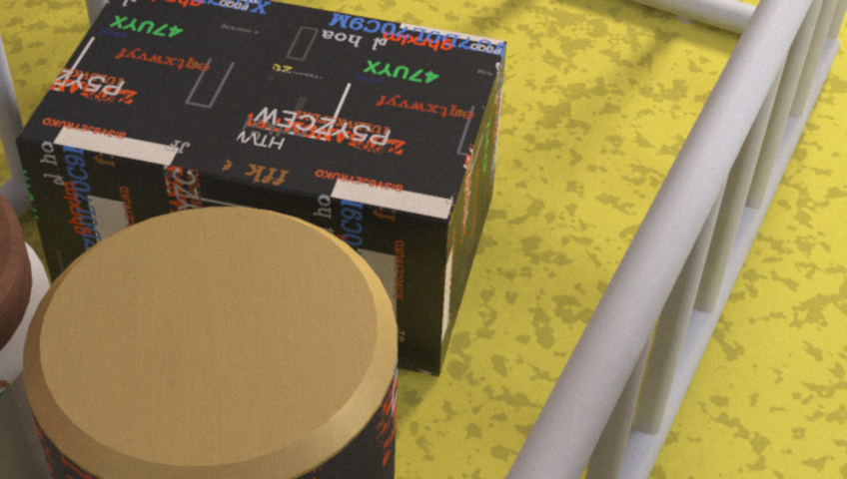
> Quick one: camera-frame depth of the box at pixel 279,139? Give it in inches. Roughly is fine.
15 inches.
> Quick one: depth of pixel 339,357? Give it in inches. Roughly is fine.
10 inches.
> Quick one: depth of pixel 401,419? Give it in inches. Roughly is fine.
15 inches.
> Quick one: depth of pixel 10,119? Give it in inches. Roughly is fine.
16 inches.
